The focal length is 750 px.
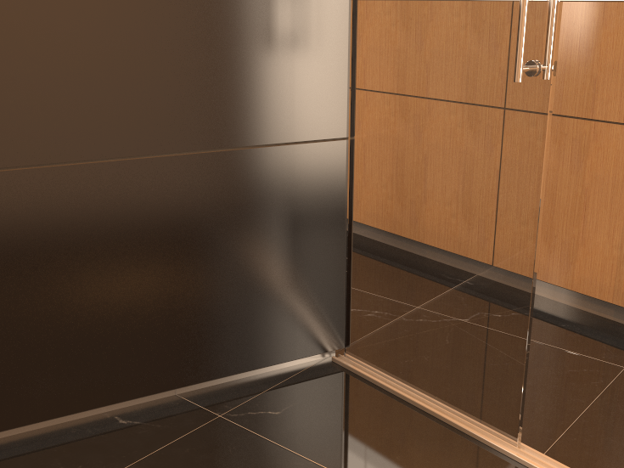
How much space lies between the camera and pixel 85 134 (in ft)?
7.88

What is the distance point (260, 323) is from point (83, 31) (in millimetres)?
1236

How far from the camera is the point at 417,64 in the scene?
2529 millimetres

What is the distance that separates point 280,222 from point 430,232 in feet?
1.87

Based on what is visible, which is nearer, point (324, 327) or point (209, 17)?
point (209, 17)

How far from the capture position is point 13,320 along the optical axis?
2.45 meters

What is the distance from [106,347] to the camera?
2627 mm

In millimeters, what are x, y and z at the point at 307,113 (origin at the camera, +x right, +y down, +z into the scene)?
(-15, -443, 2764)

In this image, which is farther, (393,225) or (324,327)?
(324,327)

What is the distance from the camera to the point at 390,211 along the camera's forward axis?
9.07ft

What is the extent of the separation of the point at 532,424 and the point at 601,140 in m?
1.40

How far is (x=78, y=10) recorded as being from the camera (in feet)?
7.54

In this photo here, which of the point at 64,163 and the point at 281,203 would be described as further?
the point at 281,203

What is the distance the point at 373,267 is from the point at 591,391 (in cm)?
97

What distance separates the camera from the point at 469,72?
2.36 m

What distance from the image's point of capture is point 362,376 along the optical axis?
3.00 metres

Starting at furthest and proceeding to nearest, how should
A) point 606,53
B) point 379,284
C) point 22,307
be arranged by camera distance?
point 606,53
point 379,284
point 22,307

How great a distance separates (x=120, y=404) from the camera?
2.77 metres

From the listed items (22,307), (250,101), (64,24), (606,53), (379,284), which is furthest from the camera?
(606,53)

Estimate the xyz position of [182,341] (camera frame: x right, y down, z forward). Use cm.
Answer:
(-47, 39, 276)

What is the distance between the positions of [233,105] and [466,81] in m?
0.80

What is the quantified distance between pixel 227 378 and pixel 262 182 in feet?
2.62

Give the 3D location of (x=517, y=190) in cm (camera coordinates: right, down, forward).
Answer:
(63, -13, 231)
